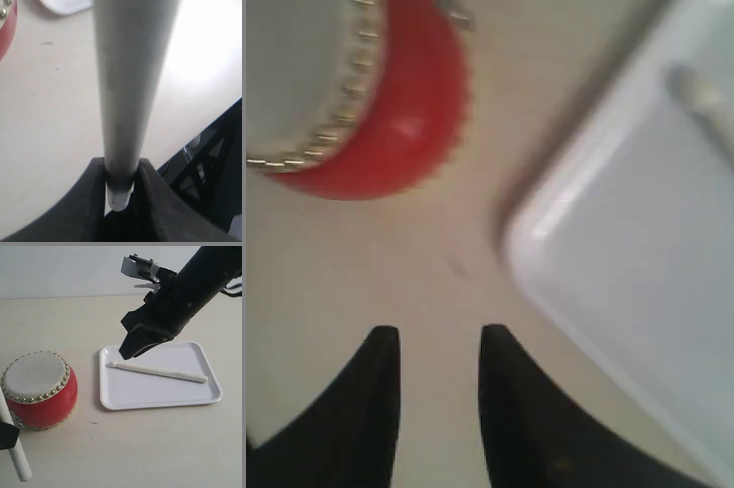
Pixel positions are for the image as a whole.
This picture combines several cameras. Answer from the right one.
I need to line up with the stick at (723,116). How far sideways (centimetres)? right: 13
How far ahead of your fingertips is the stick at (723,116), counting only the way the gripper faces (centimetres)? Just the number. 13
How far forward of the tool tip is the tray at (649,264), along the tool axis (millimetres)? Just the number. 120
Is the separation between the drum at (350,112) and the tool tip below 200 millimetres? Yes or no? yes
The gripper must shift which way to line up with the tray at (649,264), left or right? right
